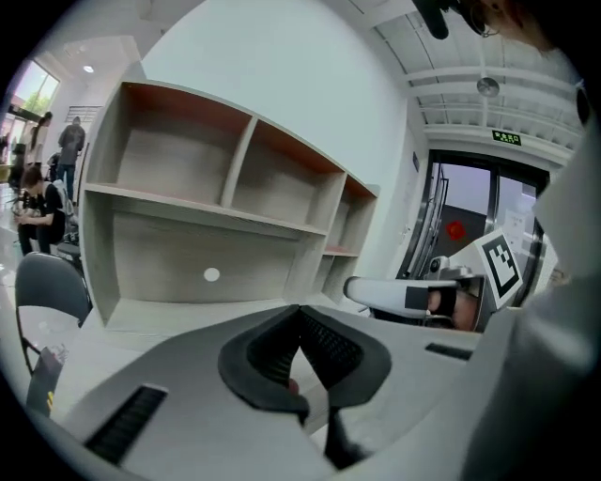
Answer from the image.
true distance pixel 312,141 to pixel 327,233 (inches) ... 14
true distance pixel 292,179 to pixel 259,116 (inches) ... 10
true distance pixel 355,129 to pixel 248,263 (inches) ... 30
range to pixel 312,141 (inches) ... 18
